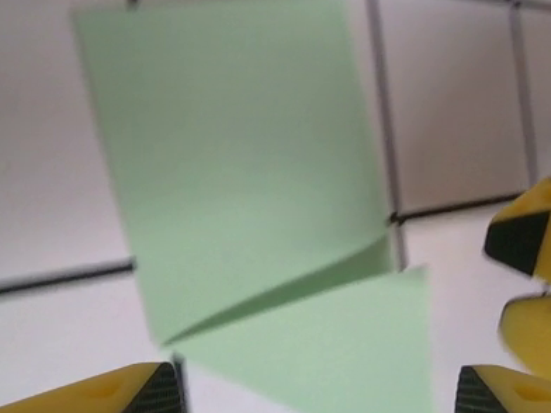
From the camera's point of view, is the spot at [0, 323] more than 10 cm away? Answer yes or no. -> Yes.
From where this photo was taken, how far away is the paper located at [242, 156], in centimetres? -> 19.0 cm.
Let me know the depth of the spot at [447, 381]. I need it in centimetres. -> 23.9 cm.
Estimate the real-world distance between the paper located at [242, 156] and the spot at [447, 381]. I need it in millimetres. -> 136 mm.
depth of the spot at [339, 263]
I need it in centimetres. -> 21.0 cm.
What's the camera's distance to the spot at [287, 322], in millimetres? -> 197 mm.
